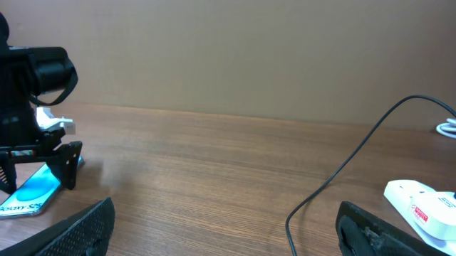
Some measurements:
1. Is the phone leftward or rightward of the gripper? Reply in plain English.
Left, that's it.
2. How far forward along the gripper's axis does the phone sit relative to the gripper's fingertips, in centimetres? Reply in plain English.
19.5 cm or so.
